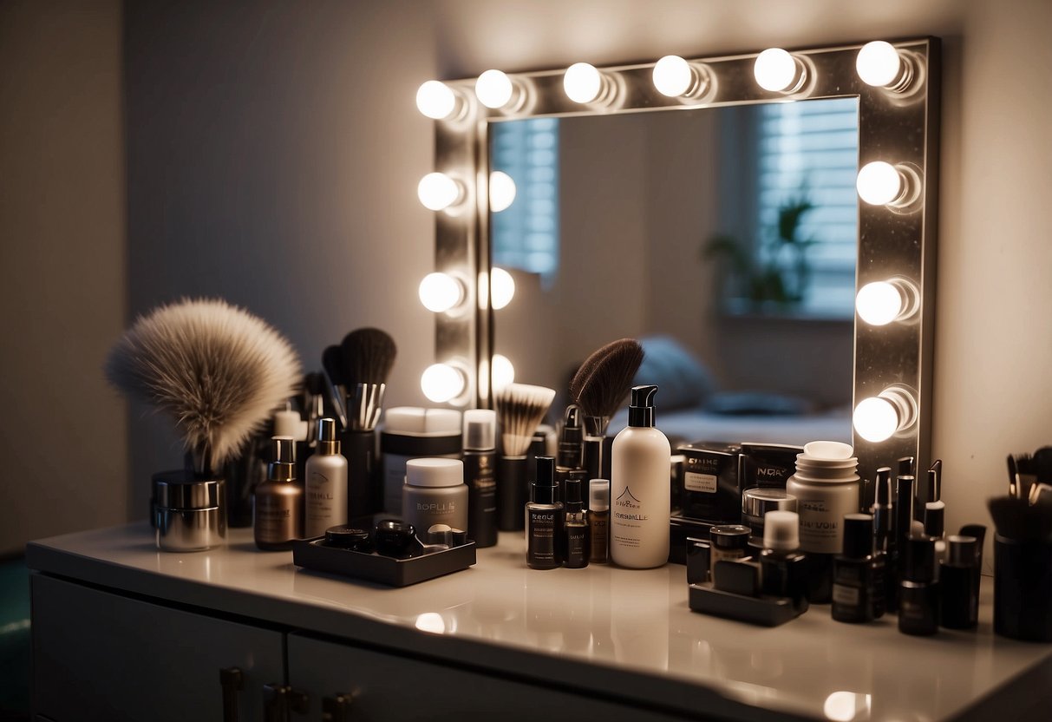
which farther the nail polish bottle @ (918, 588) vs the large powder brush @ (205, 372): the large powder brush
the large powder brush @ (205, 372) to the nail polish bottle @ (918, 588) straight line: 0.68 metres
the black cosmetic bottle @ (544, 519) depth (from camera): 1.42 metres
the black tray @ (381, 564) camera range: 1.37 metres
